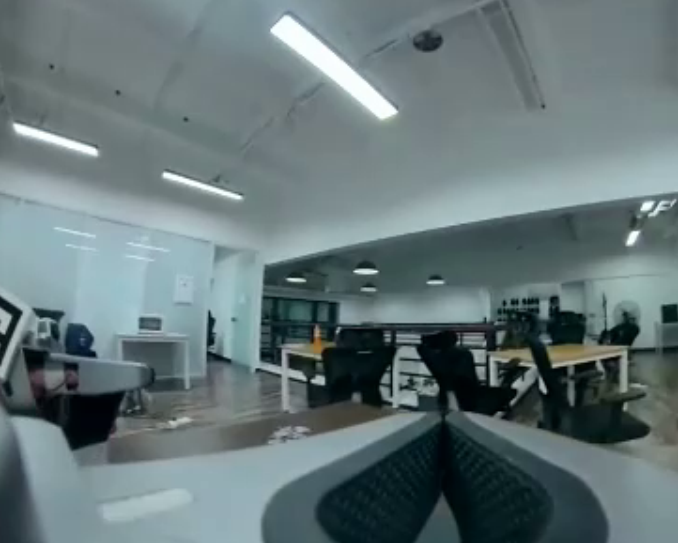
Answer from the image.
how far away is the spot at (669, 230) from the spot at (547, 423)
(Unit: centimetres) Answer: 419.3 cm
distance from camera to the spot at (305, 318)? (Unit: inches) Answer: 239.6 in
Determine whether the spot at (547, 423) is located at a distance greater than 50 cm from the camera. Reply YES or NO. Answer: YES
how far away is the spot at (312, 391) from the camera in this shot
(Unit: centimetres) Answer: 210.8 cm
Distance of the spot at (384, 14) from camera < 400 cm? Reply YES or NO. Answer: YES
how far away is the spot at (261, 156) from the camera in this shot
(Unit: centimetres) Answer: 447.4 cm
